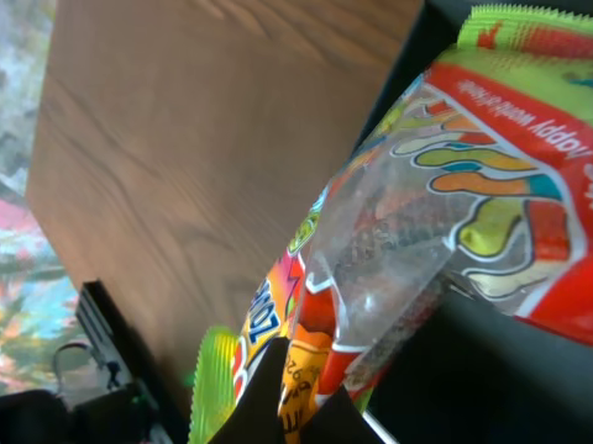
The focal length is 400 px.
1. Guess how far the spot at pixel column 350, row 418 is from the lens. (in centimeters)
6.2 cm
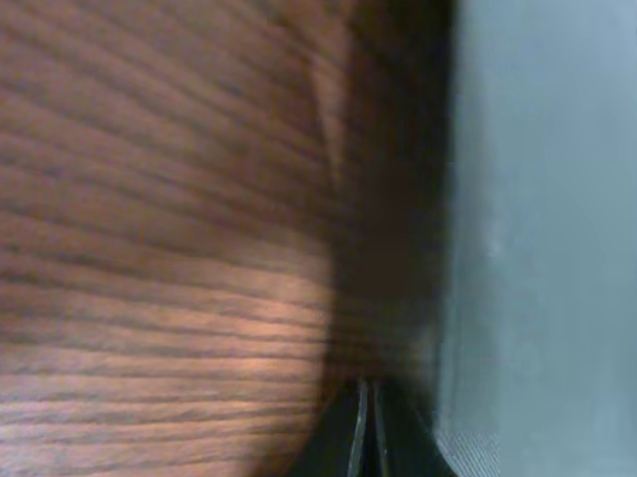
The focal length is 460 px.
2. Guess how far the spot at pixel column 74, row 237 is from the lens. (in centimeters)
9.0 cm
